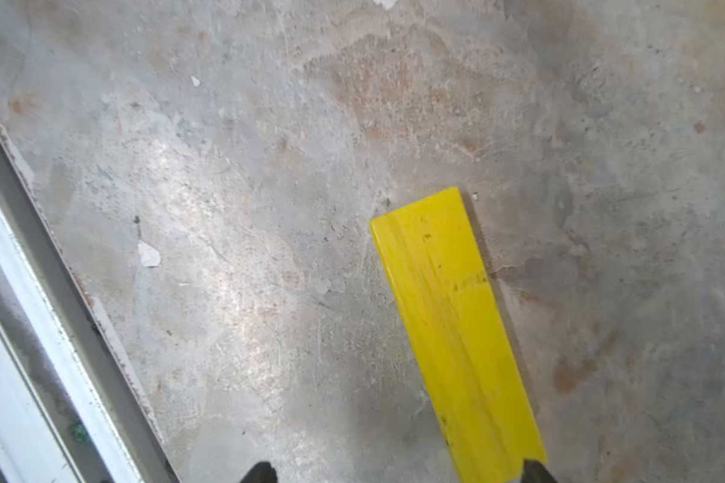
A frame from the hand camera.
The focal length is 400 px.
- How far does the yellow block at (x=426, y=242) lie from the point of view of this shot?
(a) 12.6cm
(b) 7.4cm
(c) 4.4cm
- (a) 12.6cm
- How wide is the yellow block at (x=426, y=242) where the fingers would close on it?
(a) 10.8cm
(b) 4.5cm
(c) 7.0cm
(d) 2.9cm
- (d) 2.9cm
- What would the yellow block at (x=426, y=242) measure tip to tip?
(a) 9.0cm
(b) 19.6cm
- (a) 9.0cm
